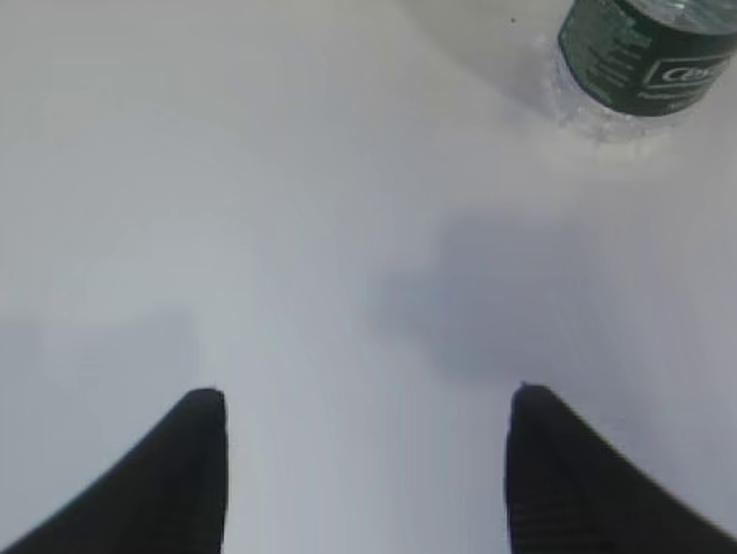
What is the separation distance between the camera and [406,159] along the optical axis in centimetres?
31.1

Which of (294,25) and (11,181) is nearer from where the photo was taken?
(11,181)

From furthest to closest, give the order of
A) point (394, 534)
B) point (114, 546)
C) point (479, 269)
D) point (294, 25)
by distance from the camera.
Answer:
1. point (294, 25)
2. point (479, 269)
3. point (394, 534)
4. point (114, 546)

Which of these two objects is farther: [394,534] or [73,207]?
[73,207]

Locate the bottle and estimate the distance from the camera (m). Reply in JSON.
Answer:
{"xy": [678, 19], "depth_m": 0.234}

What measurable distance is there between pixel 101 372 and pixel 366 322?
3.95 inches

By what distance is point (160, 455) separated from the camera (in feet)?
0.313

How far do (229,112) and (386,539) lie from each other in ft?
0.584

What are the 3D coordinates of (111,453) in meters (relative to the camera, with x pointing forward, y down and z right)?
(0.278, 0.063, -0.093)

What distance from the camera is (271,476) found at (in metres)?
0.276

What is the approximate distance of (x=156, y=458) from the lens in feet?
0.311

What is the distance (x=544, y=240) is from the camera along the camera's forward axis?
0.988 ft

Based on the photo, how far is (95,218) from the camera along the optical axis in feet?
0.994

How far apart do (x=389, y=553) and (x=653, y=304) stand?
134 mm

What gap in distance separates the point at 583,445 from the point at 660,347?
0.678 ft

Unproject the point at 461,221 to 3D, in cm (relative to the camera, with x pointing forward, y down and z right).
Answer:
(30.3, -2.2, 3.7)

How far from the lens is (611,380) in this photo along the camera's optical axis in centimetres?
28.6

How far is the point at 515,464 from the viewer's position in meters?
0.115
